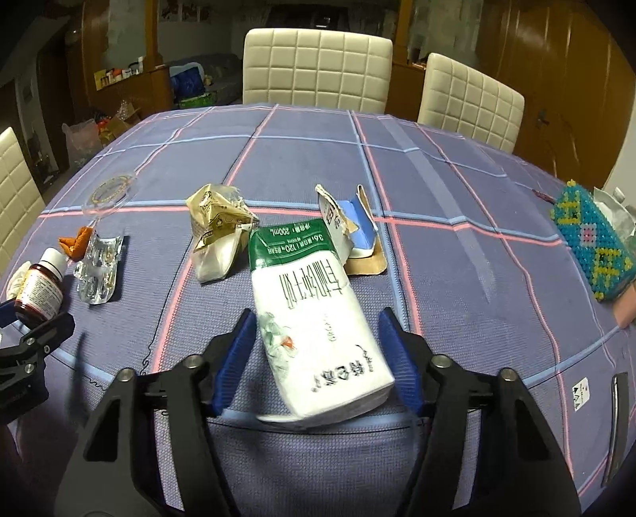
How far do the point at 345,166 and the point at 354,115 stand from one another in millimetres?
237

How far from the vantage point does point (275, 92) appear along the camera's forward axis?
0.543 metres

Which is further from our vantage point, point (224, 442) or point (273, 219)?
point (273, 219)

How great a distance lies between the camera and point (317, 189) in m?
0.199

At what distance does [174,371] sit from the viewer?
0.212ft

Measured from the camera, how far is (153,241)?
0.174 m

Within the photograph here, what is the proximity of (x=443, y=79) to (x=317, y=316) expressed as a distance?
0.716 metres

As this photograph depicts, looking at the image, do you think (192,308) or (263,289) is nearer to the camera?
(263,289)

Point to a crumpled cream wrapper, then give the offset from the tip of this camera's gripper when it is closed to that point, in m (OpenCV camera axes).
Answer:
(221,231), offset (-0.065, -0.052, 0.026)

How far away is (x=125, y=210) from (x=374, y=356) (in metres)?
0.266

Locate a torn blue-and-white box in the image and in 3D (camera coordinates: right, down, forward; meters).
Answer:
(352, 229), at (0.023, -0.017, 0.161)

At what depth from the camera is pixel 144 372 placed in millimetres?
107

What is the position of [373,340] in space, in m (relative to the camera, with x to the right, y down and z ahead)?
(0.024, 0.036, 0.098)

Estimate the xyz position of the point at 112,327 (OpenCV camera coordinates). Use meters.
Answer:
(-0.142, 0.051, 0.120)

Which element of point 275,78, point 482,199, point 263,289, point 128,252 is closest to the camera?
point 263,289

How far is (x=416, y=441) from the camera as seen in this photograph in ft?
0.318

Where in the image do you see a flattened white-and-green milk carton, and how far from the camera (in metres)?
(318,318), 0.103 metres

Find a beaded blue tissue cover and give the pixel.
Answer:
(592, 247)

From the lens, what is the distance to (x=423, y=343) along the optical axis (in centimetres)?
8.5

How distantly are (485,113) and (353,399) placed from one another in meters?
0.833

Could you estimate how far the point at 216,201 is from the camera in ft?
0.553
